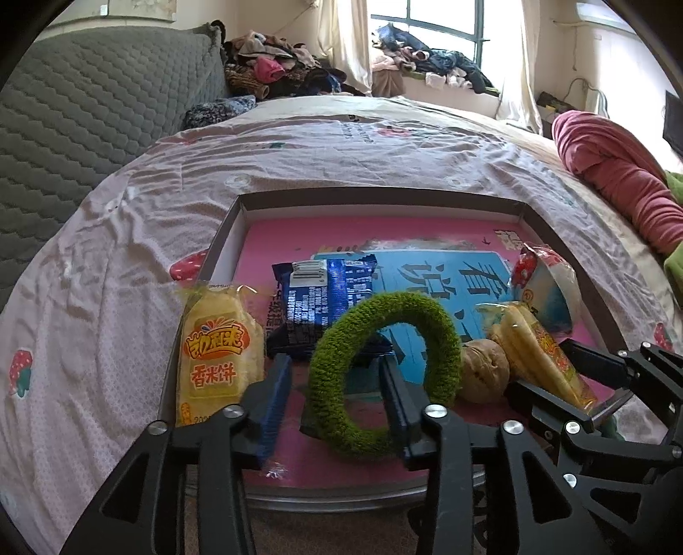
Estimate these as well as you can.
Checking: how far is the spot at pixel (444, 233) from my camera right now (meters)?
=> I'd estimate 0.225 m.
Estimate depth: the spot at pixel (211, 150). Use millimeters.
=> Around 386 mm.
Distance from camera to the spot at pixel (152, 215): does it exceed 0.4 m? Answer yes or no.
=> No
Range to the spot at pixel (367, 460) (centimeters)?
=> That's 10.9 cm.
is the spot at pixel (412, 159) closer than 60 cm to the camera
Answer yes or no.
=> Yes
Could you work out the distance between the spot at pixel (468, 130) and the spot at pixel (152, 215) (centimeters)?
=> Close to 72.6 cm.
